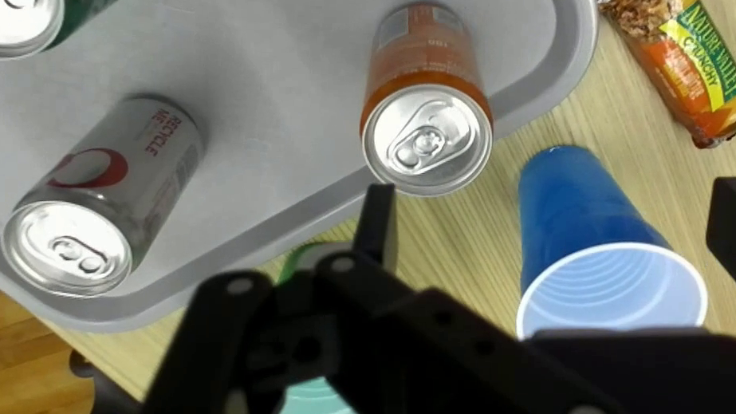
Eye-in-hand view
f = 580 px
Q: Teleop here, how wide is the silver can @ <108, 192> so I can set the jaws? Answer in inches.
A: About 2.2 inches
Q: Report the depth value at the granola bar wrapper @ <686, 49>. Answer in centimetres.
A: About 31.5 centimetres
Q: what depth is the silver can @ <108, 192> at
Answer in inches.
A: About 10.2 inches
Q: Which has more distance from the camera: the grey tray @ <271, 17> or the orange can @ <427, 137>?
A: The grey tray
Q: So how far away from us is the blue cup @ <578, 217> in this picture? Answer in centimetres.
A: About 29.6 centimetres
